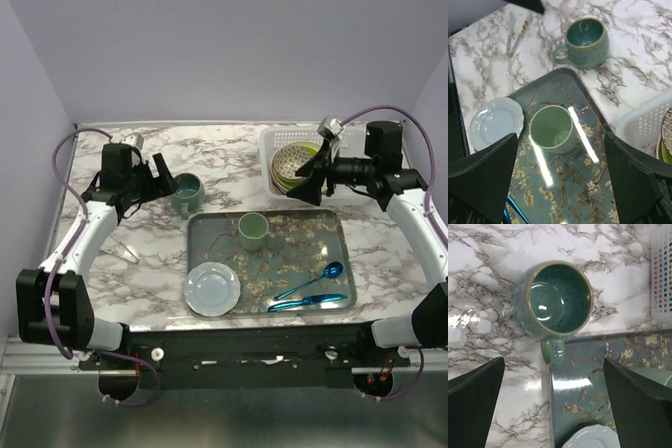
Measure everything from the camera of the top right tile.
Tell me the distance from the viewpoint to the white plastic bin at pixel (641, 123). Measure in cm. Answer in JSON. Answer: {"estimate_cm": 31.5}
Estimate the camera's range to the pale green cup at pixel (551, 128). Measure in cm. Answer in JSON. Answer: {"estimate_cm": 38.2}
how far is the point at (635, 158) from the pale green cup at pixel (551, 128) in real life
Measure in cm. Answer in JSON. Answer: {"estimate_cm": 29.9}
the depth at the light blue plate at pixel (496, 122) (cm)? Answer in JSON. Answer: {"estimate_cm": 46.7}
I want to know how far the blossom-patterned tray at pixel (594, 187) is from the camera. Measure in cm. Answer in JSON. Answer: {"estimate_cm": 35.7}
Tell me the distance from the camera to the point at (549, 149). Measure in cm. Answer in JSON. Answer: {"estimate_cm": 30.4}
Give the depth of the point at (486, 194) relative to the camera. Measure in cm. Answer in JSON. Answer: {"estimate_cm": 9.2}
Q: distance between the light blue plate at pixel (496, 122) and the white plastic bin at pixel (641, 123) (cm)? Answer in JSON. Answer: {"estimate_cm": 33.8}
